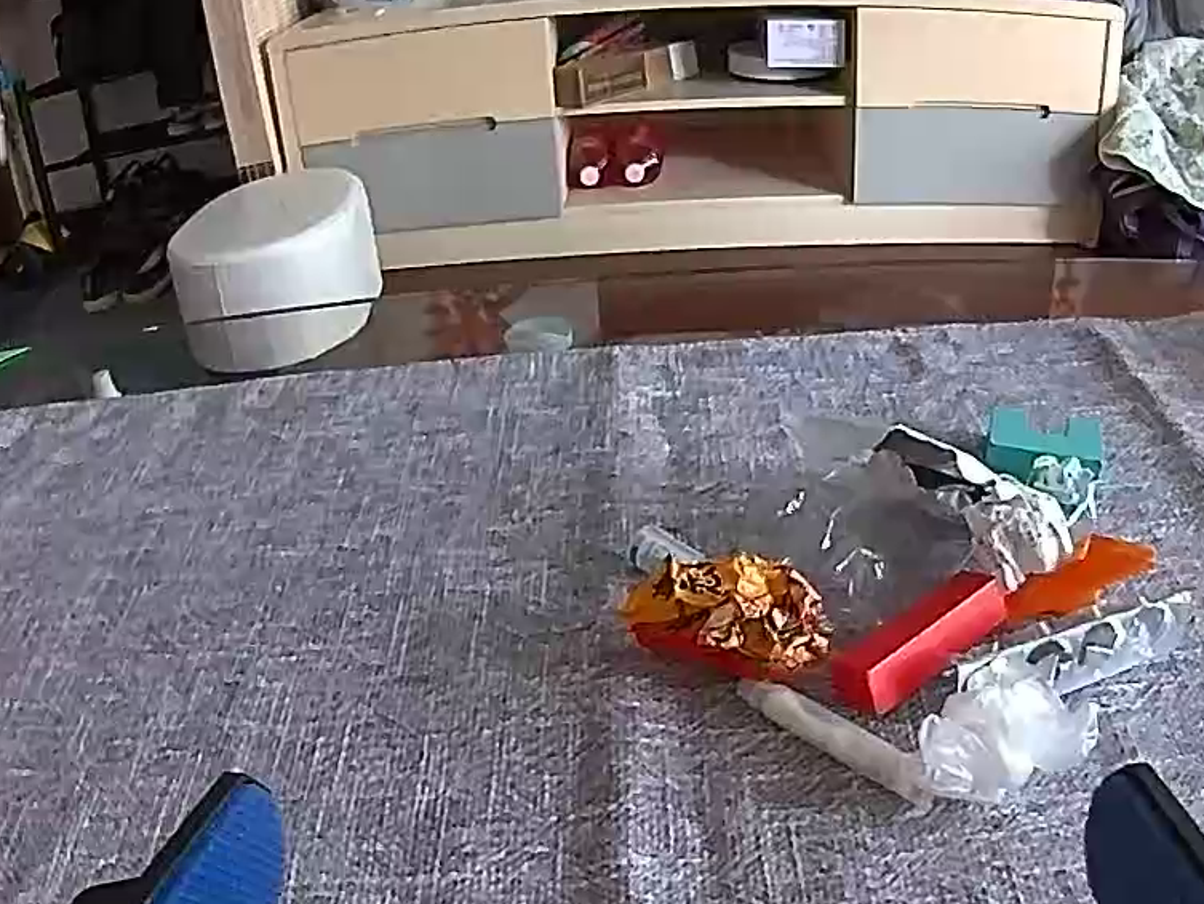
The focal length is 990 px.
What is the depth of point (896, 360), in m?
0.569
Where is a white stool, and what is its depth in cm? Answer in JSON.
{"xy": [277, 264], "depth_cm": 123.7}
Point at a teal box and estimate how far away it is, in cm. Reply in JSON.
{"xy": [1044, 440], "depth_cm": 46.6}
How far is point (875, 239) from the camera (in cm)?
169.2
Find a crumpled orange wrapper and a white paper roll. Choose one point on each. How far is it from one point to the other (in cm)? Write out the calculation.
Crumpled orange wrapper: at (733, 612), depth ≈ 34.2 cm
White paper roll: at (837, 736), depth ≈ 34.1 cm
Offset across the image ≈ 5.8 cm
Depth offset = 34.2 − 34.1 = 0.1 cm
Total distance = √(offset across the image² + depth offset²) = √(5.8² + 0.1²) = 5.8 cm
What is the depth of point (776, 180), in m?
1.717
